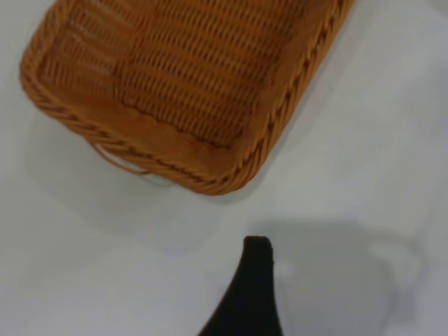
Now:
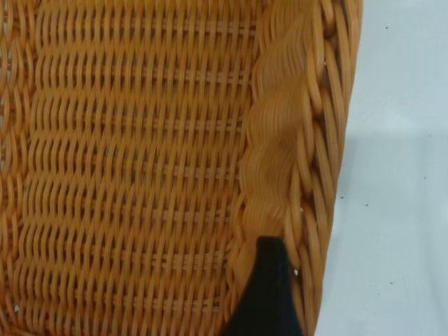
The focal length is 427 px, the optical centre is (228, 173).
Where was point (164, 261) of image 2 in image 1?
[218, 89]
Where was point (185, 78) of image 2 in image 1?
out of view
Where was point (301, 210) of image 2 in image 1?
[314, 41]
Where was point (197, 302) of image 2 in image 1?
[229, 116]
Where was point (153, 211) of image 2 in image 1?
[223, 59]
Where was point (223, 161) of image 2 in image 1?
[272, 44]
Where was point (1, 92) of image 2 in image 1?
out of view
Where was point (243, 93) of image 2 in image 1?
[296, 12]
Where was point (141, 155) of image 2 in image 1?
[228, 26]
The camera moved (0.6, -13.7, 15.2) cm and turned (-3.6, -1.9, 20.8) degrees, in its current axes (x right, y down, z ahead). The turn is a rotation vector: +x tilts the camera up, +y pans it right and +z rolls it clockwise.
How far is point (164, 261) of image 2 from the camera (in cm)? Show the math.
In image 1: (218, 89)
Lens distortion: small
Without the rotation = (218, 89) rotated by (3.6, 1.9, -20.8) degrees = (197, 68)
Shift in y = 68 - 261 = -193 px
Pixels from centre = 68 - 173 = -105 px
Depth = (focal length * move down - pixels from centre * move ahead) / shift = (427 * (-13.7) - (-105) * 15.2) / (-193) = (-5849.9 - (-1596)) / (-193) = -4253.9 / (-193) = 22.0 cm
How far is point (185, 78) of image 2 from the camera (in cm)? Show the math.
In image 1: out of view, so can't triangulate
Estimated depth ~ 21.5 cm
